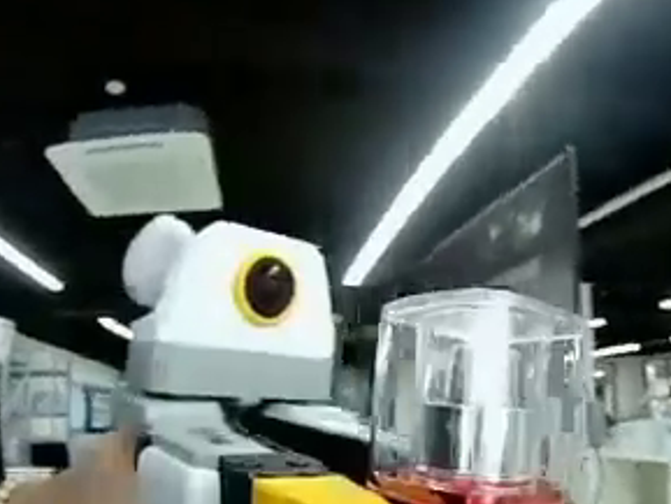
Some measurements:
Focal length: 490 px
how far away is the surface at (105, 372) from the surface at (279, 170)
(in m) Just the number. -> 3.759
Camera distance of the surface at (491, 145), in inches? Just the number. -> 125.1
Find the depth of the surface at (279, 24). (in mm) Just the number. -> 2210
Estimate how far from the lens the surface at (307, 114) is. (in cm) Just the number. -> 288.1
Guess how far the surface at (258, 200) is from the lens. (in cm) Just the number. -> 377.6
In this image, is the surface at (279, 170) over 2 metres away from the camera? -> yes
